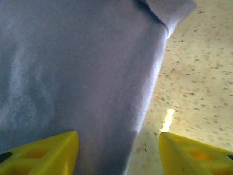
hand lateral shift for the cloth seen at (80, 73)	Left: 2.9 cm.
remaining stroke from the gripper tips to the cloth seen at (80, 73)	3.1 cm.
